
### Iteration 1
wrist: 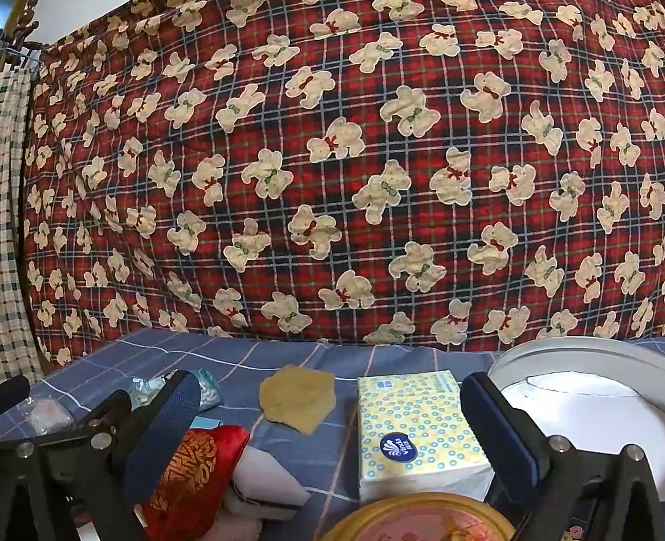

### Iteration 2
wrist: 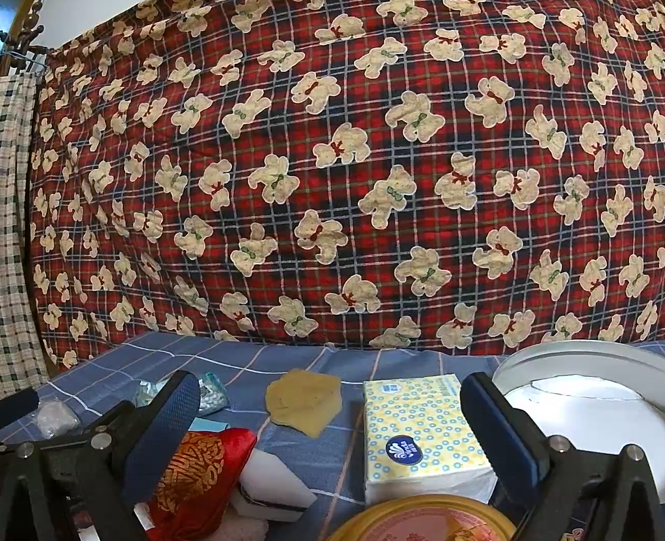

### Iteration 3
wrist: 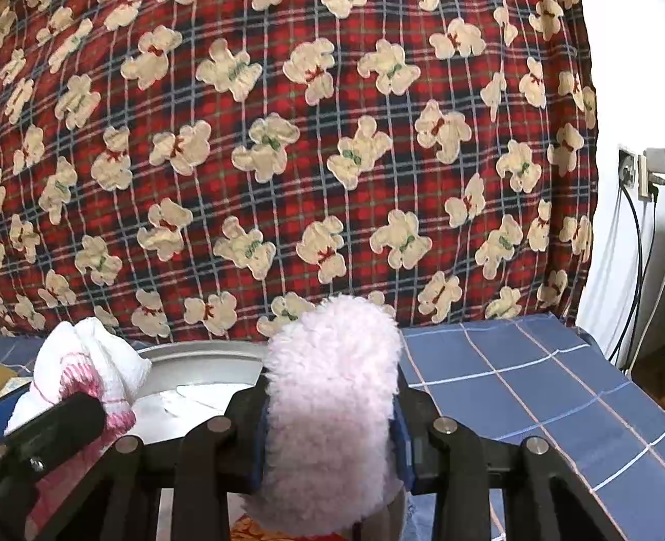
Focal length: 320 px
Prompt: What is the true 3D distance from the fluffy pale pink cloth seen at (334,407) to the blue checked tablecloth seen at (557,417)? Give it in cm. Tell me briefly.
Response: roughly 28.1cm

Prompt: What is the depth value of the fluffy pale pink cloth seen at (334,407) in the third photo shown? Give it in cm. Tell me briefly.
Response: Close to 8.1cm.

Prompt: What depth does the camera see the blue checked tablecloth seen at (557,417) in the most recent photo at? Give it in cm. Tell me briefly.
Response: 22.4cm.

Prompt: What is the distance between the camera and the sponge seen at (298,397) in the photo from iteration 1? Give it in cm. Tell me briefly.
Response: 27.4cm.

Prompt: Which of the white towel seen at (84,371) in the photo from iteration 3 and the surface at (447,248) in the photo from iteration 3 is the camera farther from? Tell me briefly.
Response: My answer is the surface at (447,248) in the photo from iteration 3.

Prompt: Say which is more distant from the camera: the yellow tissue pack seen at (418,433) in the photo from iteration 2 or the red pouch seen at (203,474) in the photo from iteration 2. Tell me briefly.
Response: That would be the yellow tissue pack.

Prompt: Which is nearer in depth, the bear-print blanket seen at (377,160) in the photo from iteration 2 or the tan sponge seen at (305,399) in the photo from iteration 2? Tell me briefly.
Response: The tan sponge is closest.

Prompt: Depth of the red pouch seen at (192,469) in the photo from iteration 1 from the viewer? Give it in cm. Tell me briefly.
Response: Its depth is about 13.5cm.

